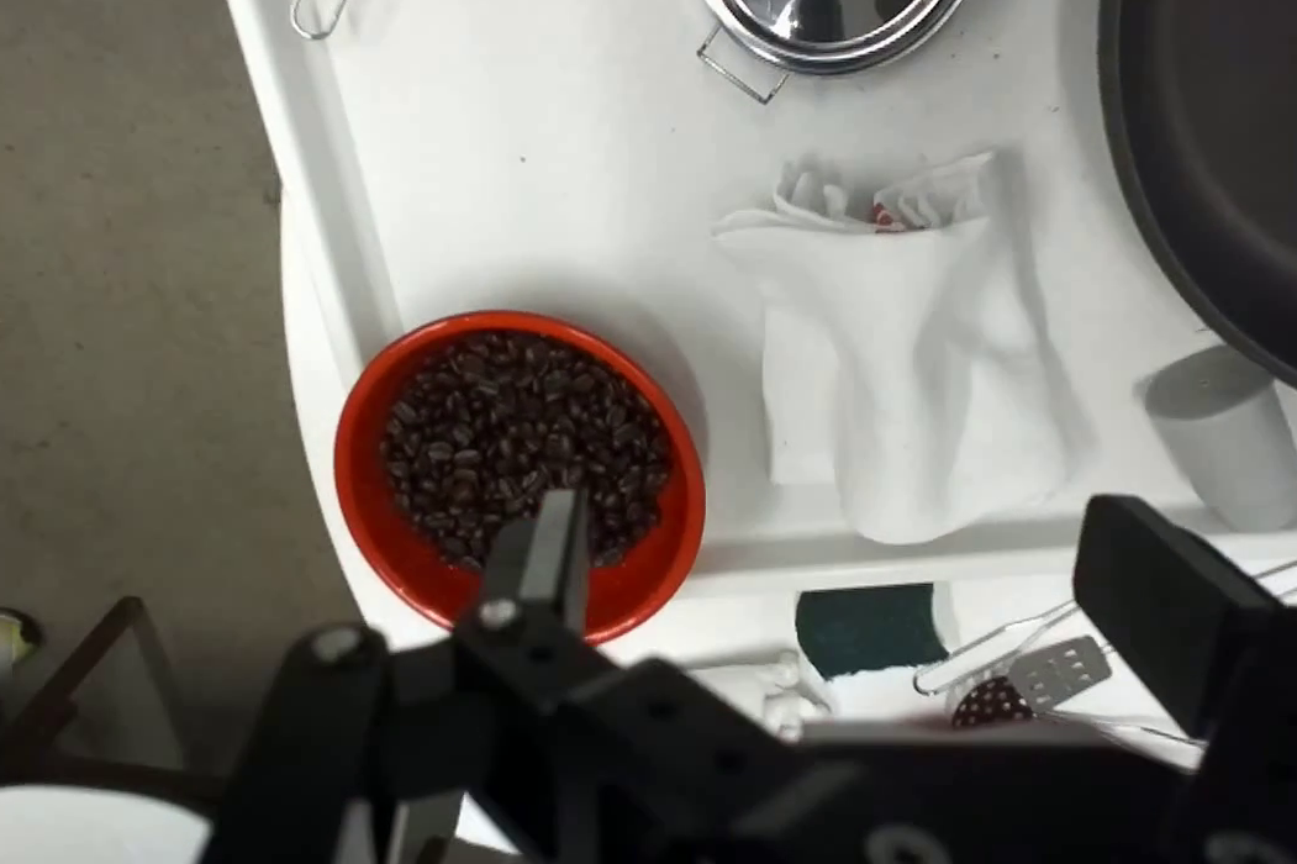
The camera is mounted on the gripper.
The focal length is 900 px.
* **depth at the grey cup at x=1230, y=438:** 13.8 in
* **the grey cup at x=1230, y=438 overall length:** 3.1 in
